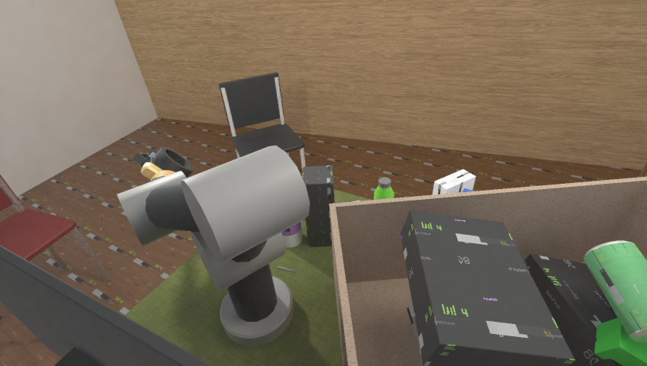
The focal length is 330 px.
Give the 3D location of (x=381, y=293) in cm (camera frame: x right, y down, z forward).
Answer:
(12.2, 23.3, 69.5)

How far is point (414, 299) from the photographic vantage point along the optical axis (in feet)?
1.509

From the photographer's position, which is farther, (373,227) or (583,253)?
(583,253)

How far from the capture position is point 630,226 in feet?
2.130

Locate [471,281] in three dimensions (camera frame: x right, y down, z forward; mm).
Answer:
(197, 131, 437)

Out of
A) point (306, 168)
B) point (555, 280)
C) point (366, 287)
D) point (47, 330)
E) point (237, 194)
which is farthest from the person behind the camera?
point (306, 168)

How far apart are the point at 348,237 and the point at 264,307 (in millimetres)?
205

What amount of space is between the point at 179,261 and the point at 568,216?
6.627 ft

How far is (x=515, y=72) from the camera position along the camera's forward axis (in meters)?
2.462

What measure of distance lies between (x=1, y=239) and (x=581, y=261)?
2.351m

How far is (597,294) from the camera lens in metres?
0.573

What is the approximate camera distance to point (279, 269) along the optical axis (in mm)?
770

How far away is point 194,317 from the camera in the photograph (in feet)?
2.229

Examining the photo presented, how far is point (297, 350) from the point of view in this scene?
0.609 meters

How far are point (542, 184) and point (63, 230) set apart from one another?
120.84 inches

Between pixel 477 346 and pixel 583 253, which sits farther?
pixel 583 253

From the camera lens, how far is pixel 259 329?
61.2cm

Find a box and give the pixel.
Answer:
(476,296)
